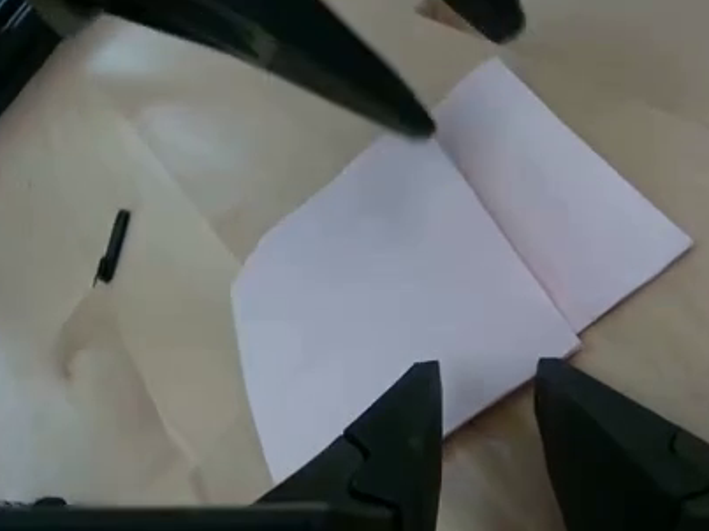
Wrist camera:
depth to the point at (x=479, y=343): 10.9 cm.
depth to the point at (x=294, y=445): 12.3 cm.
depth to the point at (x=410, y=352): 11.6 cm.
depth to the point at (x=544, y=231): 11.0 cm.
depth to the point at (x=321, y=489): 6.2 cm.
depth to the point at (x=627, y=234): 10.2 cm.
